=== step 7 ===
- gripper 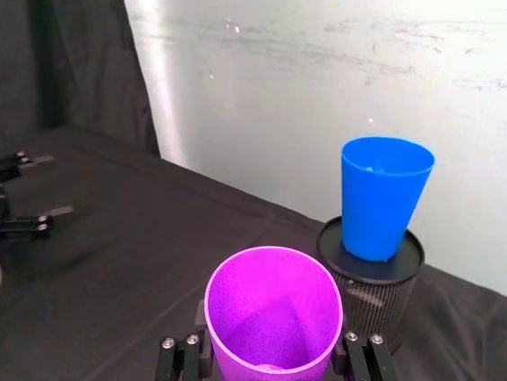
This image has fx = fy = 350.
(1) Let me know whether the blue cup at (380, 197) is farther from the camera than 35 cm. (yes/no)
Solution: No
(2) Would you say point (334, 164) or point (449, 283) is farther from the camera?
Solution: Point (334, 164)
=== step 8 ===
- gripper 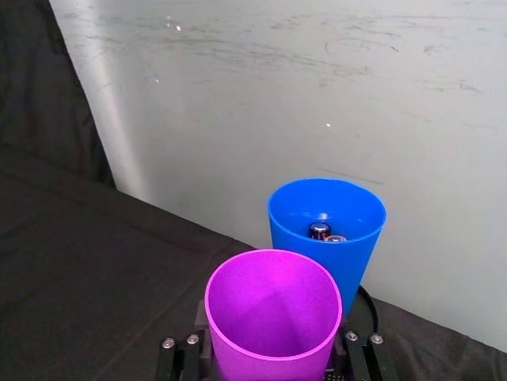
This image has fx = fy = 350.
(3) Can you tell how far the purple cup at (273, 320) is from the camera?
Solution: ~15.6 cm
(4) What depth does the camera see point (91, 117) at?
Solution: ~84.1 cm
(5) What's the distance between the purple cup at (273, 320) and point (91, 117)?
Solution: ~82.7 cm
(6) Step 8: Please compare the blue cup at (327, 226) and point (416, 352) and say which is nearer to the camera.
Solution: The blue cup at (327, 226)
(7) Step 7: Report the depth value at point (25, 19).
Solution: ~69.9 cm
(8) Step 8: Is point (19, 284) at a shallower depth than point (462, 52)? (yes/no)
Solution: Yes
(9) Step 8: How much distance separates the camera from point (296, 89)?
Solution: ~61.7 cm
